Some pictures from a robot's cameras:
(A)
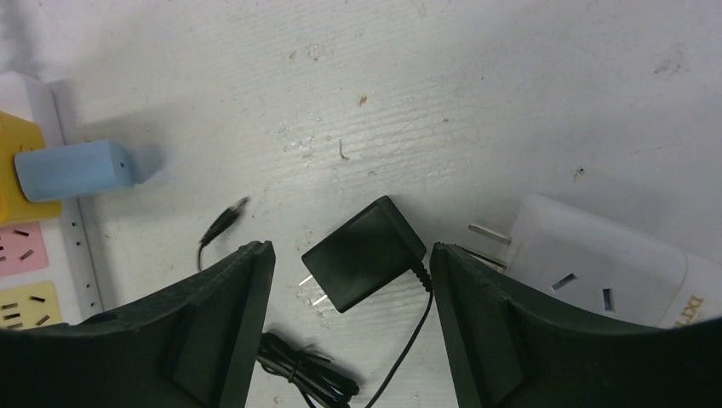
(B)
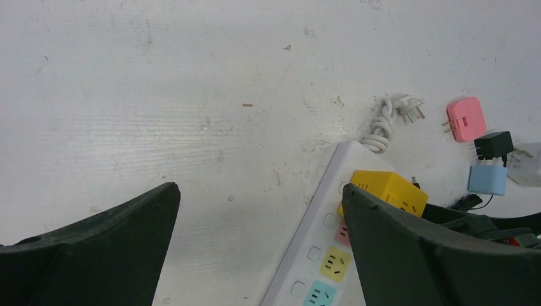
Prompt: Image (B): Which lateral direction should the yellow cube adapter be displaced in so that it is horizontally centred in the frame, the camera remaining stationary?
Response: Left

